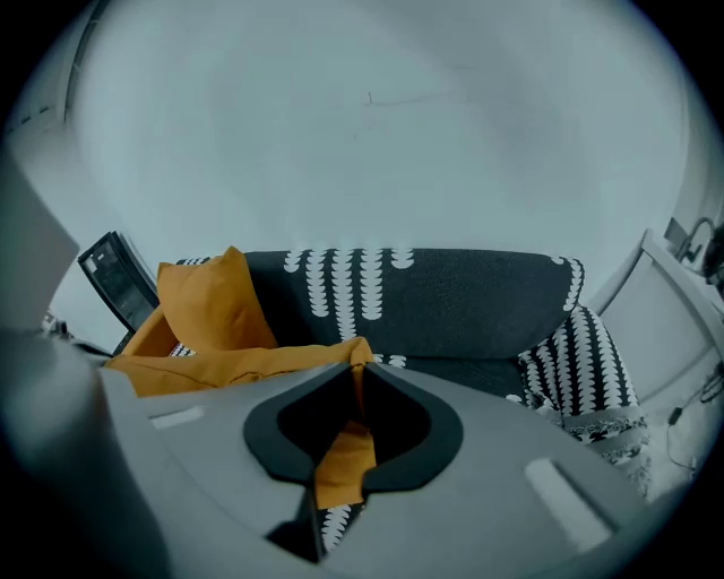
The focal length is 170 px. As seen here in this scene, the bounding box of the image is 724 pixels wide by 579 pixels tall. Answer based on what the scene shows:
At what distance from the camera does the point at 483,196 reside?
10.23 inches

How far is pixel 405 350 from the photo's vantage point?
1.382 feet

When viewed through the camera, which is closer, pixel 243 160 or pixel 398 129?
pixel 398 129

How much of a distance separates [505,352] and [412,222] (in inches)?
16.33

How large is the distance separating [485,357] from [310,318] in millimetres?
488

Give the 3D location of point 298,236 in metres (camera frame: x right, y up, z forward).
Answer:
(-0.160, 0.121, 0.397)

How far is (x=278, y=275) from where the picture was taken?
1.348 ft

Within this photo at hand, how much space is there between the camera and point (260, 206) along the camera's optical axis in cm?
35.8

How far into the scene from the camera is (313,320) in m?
0.44

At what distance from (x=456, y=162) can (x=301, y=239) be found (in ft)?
1.21

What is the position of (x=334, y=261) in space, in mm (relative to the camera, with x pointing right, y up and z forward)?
(-66, 55, 383)

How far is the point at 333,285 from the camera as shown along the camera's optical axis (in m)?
0.38

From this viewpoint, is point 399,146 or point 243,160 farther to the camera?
point 243,160

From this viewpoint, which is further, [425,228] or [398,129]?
[425,228]

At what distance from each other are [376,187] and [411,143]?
0.329 ft

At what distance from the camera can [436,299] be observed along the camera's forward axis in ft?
1.12

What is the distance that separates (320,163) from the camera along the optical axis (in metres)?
0.28

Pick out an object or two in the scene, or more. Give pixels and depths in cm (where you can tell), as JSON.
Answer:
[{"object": "backrest", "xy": [453, 300], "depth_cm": 33.6}, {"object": "striped cushion", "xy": [577, 362]}]
